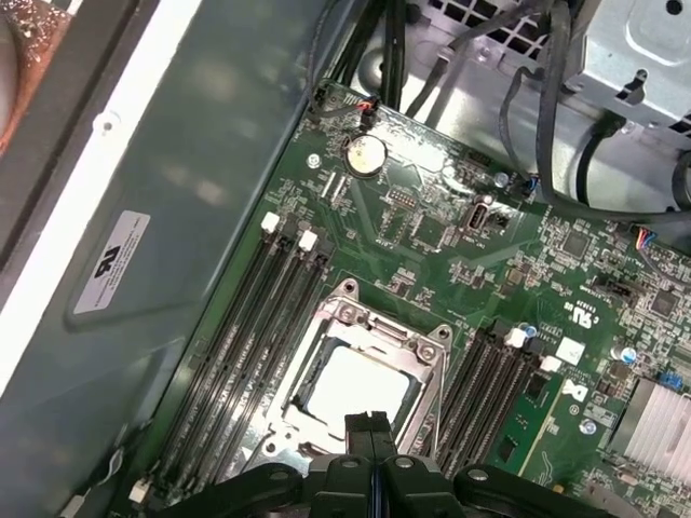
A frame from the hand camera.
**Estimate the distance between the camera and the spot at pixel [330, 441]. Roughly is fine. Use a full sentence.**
The spot at pixel [330, 441] appears at a camera distance of 22 centimetres.

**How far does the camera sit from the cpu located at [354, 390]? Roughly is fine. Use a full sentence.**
The camera's distance to the cpu located at [354, 390] comes out to 22 centimetres.

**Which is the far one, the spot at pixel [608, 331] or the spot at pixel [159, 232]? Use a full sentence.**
Between the spot at pixel [608, 331] and the spot at pixel [159, 232], the more distant from the lens is the spot at pixel [608, 331].

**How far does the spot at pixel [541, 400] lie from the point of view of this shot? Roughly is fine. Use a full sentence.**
From the lens, the spot at pixel [541, 400] is about 20 centimetres away.

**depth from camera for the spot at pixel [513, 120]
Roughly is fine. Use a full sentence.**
The estimated depth of the spot at pixel [513, 120] from the camera is 24 centimetres.

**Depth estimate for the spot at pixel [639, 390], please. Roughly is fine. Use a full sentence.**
In camera coordinates, the spot at pixel [639, 390] has a depth of 23 centimetres.

